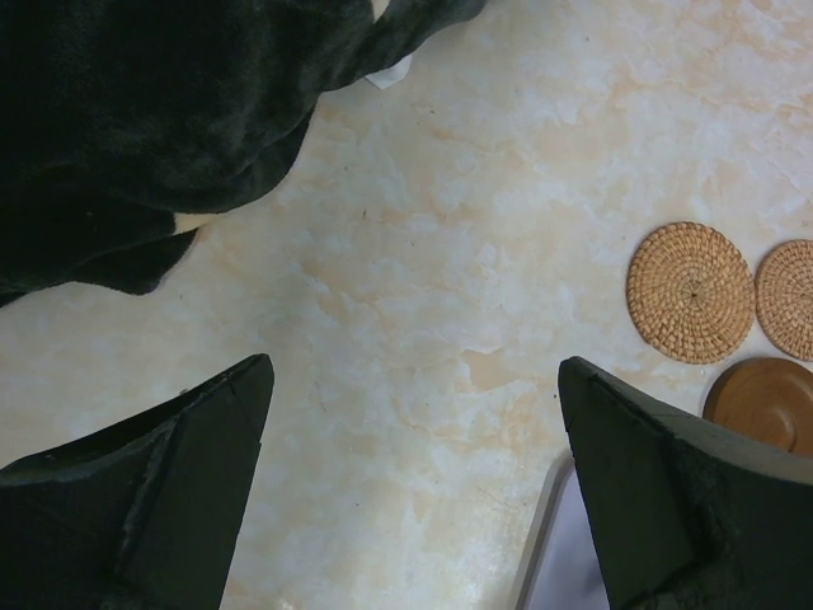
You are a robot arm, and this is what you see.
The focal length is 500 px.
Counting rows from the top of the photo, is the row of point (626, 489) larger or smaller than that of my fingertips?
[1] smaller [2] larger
[2]
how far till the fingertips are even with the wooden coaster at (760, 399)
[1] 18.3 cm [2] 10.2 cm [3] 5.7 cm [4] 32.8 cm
[2]
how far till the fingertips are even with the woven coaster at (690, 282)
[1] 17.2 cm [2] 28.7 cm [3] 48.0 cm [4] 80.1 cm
[1]
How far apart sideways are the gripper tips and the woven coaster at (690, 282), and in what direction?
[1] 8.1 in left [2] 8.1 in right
[2]
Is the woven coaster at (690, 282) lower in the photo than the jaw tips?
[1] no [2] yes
[1]
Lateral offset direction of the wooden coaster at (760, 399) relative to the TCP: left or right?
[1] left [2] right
[2]
